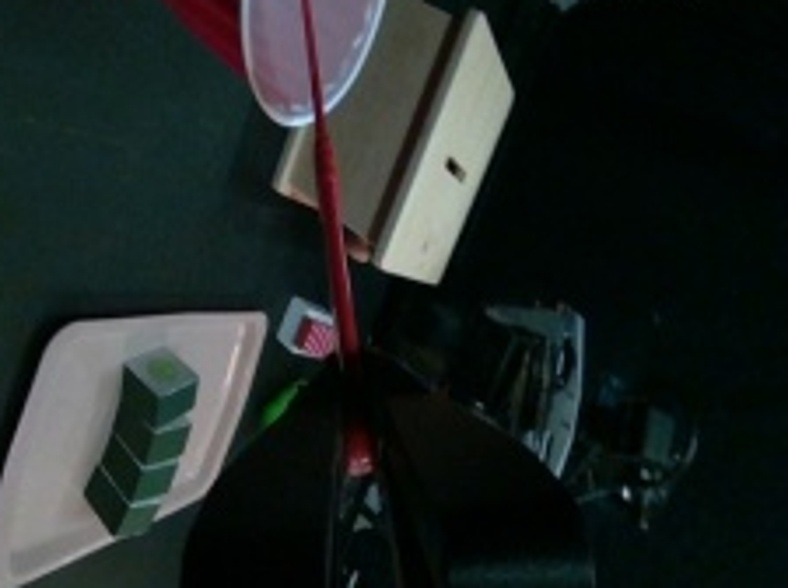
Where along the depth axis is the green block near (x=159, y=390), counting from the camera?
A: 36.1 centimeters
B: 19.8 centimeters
A: 36.1 centimeters
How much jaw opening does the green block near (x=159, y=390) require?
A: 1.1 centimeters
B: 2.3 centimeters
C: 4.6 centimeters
C: 4.6 centimeters
